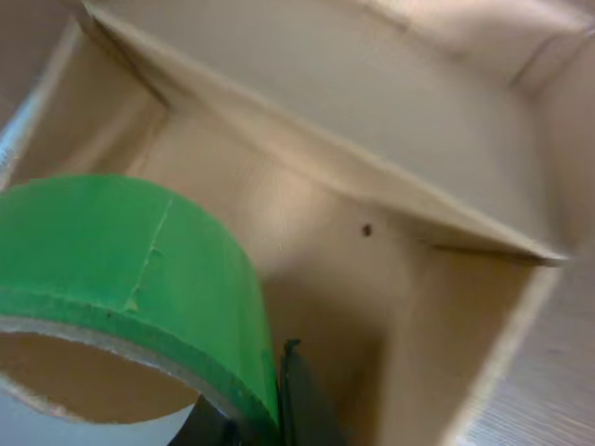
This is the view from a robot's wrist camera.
The spot at pixel 99,392 lies at roughly 12.2 cm from the camera.
The camera's distance to the spot at pixel 205,67 comes out to 14.4 cm.
The Euclidean distance from the spot at pixel 474,92 to the spot at pixel 42,260 measures 21.5 cm.
